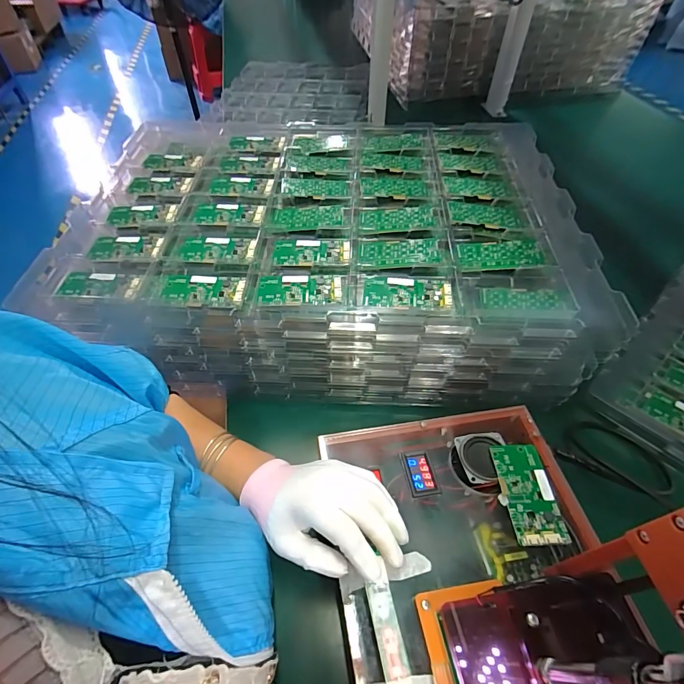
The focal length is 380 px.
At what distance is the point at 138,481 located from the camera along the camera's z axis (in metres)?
0.207

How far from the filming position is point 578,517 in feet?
1.174

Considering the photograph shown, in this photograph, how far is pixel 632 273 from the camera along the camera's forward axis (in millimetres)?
699

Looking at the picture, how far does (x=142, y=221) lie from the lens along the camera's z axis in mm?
523

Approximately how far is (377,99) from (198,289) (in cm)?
112.8

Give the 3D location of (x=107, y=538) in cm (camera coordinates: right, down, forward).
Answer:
(-11.4, 9.6, 17.3)

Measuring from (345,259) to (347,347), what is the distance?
0.113 metres

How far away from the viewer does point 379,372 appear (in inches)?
18.27

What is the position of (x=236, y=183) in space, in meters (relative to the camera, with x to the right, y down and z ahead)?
(-0.157, -0.232, 0.578)

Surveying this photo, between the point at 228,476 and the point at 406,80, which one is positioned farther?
the point at 406,80

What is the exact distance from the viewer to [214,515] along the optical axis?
25.7 centimetres

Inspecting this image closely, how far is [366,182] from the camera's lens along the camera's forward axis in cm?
56.7

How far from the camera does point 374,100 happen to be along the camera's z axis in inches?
50.38

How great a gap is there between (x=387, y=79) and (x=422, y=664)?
1.393m

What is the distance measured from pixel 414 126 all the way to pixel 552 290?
392 mm

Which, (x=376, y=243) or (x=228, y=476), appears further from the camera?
(x=376, y=243)

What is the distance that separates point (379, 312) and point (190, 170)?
403 mm

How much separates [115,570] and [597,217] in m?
0.926

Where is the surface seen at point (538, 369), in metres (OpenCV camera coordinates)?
(0.222, 0.034, 0.441)

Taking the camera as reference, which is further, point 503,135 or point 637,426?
point 503,135

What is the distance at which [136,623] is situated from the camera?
0.170m

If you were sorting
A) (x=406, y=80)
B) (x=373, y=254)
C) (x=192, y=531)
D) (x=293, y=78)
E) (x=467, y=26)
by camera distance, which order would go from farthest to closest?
1. (x=293, y=78)
2. (x=406, y=80)
3. (x=467, y=26)
4. (x=373, y=254)
5. (x=192, y=531)

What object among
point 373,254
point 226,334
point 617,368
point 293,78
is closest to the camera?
point 226,334
